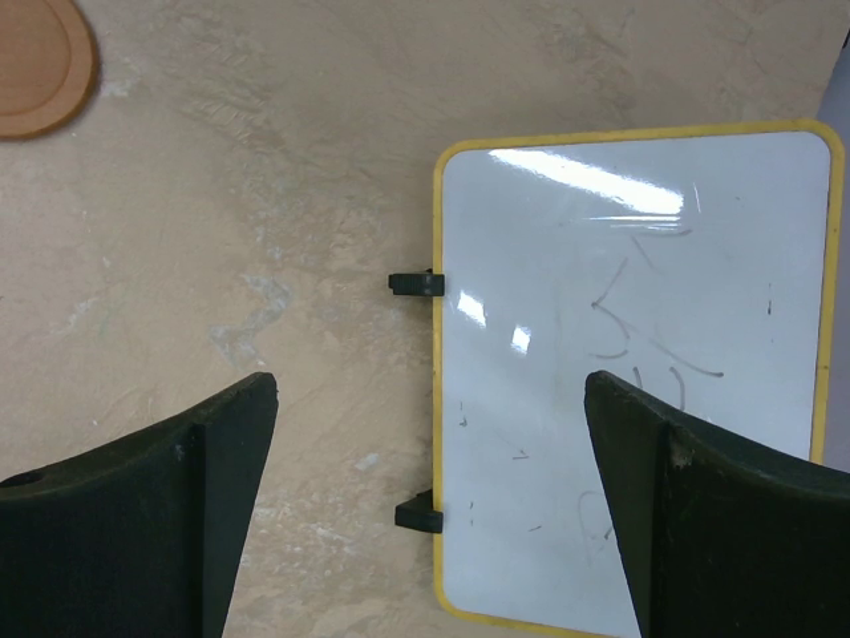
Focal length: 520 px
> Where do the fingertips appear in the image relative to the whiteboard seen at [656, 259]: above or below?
below
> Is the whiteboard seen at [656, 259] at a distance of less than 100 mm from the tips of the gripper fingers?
no
